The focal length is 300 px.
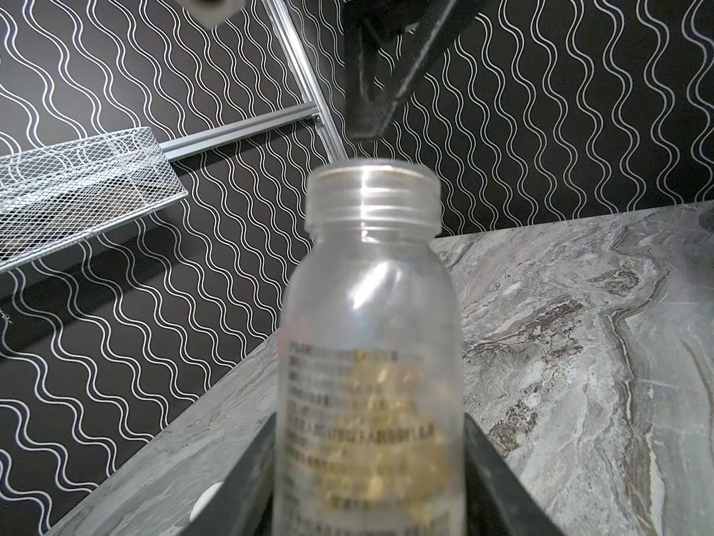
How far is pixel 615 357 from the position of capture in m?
0.272

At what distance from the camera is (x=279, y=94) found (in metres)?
0.765

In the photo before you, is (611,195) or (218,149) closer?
(611,195)

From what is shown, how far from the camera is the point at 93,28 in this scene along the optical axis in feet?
1.762

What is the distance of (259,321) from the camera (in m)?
0.697

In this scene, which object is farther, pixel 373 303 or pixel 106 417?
pixel 106 417

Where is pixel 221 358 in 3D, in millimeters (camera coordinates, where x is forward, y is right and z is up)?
(641, -276, -170)

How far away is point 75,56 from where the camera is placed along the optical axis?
52.0 cm

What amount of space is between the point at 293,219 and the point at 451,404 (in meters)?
0.739

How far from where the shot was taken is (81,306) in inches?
20.31

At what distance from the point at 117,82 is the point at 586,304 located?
2.691 feet

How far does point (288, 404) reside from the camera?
7.4cm

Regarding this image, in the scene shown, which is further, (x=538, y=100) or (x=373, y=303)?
(x=538, y=100)

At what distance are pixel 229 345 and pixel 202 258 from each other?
17.6 cm

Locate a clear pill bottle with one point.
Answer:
(371,278)

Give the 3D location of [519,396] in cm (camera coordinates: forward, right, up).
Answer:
(28.6, 15.7, -11.5)

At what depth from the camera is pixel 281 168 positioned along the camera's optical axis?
2.494ft

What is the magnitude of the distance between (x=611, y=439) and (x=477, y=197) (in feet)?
1.702
